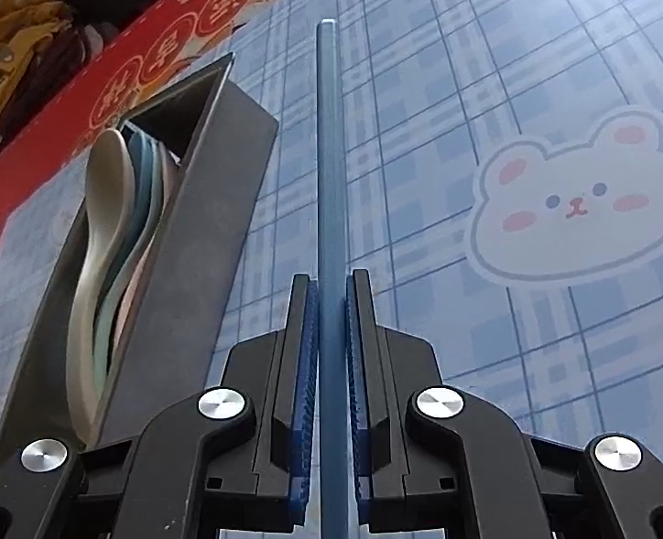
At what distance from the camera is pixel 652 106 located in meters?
0.136

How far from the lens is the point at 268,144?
0.249 metres

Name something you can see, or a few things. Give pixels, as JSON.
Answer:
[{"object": "blue chopstick", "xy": [327, 175]}]

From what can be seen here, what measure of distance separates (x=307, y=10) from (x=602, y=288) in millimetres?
238

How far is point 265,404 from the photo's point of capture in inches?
3.45

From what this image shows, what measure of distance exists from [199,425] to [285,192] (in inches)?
6.28

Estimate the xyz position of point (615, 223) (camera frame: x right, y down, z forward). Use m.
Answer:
(0.073, -0.009, 0.132)

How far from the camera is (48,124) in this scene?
0.588m

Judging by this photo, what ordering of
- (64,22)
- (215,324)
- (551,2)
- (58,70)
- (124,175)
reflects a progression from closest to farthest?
1. (551,2)
2. (215,324)
3. (124,175)
4. (58,70)
5. (64,22)

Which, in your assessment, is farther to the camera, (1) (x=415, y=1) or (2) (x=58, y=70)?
(2) (x=58, y=70)

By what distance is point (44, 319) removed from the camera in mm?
238

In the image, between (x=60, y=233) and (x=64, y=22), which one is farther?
(x=64, y=22)

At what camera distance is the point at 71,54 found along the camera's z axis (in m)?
0.792

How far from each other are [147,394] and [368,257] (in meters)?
0.088

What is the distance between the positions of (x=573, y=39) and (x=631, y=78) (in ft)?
0.097

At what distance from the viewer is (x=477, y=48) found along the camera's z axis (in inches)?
7.61

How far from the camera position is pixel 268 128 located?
24.9 centimetres

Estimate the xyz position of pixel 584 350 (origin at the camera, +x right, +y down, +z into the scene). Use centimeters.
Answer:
(6.0, 2.1, 12.5)
